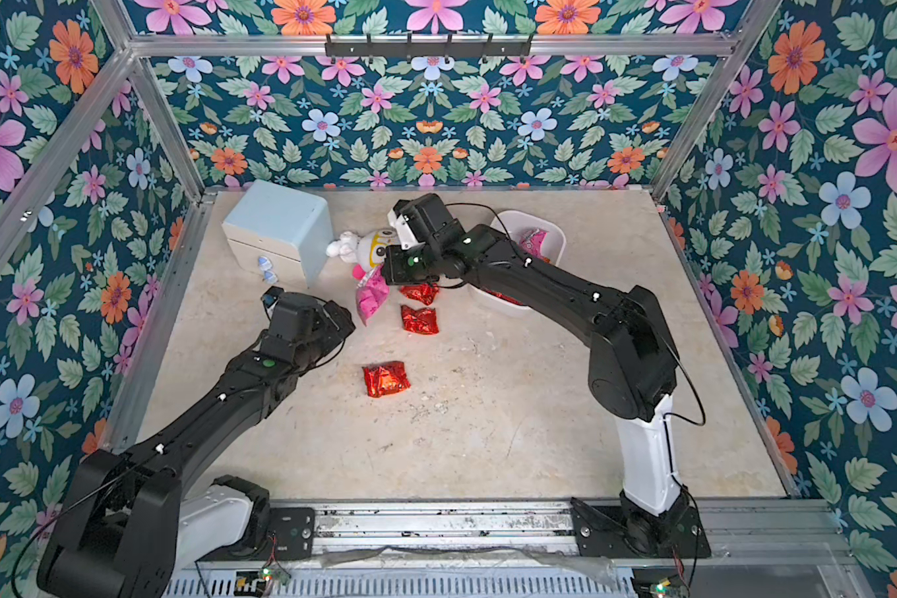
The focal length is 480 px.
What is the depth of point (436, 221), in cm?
71.2
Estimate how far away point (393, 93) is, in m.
1.056
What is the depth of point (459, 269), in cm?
66.0
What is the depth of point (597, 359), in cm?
52.6
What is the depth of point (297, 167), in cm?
121.6
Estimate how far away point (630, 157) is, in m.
1.188
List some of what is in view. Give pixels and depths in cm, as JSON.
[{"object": "small white plush bunny", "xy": [344, 246], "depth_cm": 105.7}]
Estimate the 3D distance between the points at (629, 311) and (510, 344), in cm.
42.4
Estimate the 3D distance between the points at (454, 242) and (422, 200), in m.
0.079
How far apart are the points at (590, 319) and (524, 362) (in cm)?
43.3
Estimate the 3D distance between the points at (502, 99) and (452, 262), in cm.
55.0
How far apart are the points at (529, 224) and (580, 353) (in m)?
0.296
